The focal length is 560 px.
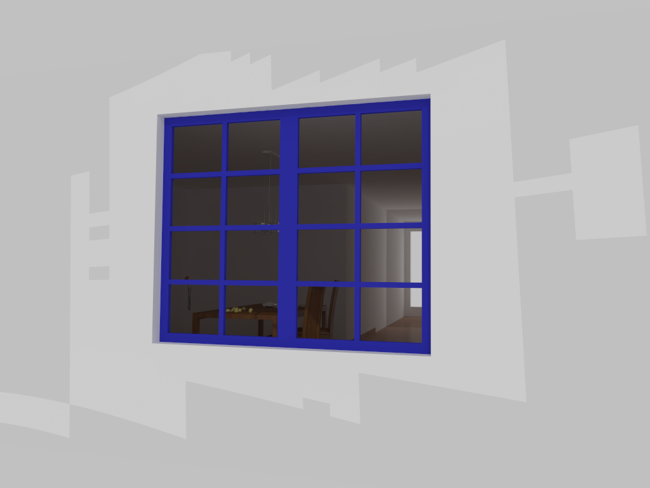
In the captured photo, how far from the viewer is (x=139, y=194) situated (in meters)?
3.55

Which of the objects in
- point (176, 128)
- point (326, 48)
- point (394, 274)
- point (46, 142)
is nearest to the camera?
point (326, 48)

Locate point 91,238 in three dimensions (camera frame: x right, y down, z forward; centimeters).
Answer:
(-151, -3, 363)

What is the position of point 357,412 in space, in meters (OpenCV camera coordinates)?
(0.18, 0.93, 3.12)

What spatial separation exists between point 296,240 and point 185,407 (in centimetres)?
121

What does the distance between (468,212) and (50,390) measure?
286 centimetres

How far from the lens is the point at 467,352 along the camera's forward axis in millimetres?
2972

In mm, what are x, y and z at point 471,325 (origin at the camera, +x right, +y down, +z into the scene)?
(776, 431, 2974)

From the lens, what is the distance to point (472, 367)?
2.96 meters

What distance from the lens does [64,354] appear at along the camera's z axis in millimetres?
3643

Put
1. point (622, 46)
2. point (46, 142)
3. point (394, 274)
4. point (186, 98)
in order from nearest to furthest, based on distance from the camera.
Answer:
point (622, 46)
point (186, 98)
point (46, 142)
point (394, 274)

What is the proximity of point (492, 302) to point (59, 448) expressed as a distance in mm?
2851

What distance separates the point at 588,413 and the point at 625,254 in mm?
811

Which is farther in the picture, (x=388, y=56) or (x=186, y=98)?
(x=186, y=98)

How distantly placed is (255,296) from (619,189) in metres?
6.68

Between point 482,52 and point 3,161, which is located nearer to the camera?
point 482,52

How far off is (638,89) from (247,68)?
2135 mm

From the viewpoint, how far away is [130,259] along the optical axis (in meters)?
3.55

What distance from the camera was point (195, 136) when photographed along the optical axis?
564 centimetres

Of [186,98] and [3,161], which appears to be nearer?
[186,98]

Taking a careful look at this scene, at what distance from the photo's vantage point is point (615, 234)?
2.81 m

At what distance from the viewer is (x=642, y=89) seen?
111 inches

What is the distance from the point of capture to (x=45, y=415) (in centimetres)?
366
